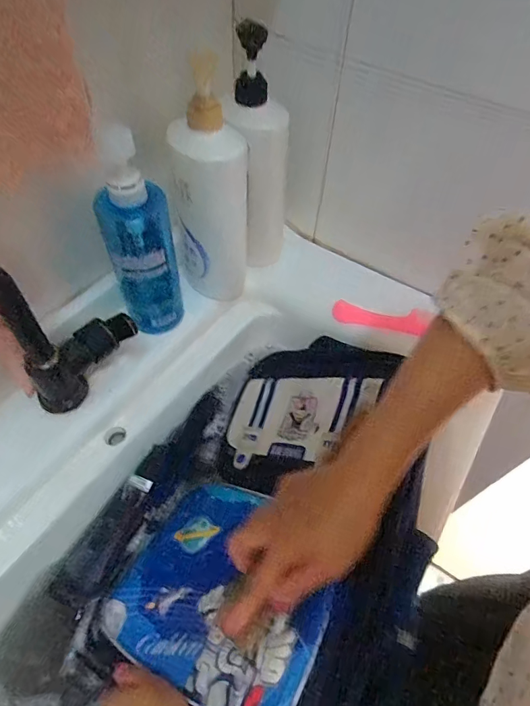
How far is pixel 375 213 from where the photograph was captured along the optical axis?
0.60 m

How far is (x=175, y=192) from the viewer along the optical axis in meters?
0.47

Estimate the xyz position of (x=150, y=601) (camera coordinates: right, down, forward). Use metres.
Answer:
(-0.112, 0.242, 0.415)

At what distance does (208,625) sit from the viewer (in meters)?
0.37

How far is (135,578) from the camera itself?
440 mm

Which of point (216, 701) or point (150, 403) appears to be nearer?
point (216, 701)

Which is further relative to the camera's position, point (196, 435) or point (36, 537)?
point (196, 435)

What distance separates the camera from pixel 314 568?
312 millimetres

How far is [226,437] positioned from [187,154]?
1.087 ft

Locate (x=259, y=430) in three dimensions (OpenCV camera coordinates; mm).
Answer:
(-7, 95, 518)

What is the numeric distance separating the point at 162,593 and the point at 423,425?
300 millimetres

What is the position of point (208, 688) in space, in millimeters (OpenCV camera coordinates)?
(-43, 253, 320)

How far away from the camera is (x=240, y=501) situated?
460 mm

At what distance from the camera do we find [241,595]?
0.33 metres

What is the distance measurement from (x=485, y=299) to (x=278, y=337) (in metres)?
0.38

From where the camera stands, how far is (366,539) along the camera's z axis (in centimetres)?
31.3

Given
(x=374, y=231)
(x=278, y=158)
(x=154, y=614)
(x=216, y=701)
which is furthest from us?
(x=374, y=231)

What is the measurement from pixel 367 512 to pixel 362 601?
100 mm

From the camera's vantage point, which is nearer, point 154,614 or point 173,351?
point 154,614

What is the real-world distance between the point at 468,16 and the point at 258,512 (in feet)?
1.51

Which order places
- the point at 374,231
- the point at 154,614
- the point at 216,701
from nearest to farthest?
the point at 216,701, the point at 154,614, the point at 374,231

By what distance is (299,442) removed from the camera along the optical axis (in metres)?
0.47

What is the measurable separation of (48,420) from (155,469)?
13.2 centimetres
